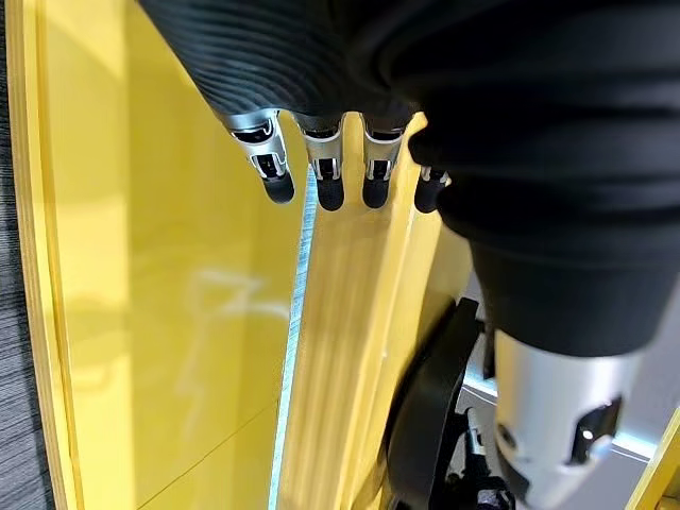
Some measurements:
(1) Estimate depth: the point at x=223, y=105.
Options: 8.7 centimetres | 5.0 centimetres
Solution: 8.7 centimetres
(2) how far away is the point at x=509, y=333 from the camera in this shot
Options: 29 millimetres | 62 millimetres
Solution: 62 millimetres
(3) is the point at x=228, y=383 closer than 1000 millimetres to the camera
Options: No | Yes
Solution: Yes
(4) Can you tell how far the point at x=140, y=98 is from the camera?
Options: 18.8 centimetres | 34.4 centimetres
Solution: 34.4 centimetres
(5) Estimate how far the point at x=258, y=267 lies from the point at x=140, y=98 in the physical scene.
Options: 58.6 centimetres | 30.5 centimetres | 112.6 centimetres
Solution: 30.5 centimetres
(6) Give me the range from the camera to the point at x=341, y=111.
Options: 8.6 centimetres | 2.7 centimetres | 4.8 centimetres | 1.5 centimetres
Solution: 8.6 centimetres
